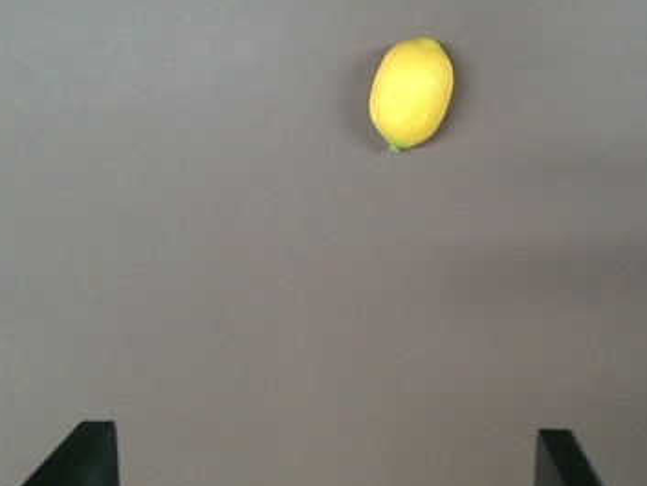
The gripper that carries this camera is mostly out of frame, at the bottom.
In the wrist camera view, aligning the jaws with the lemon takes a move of 0.040 metres to the right and 0.117 metres up.
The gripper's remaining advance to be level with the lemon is 0.385 metres.
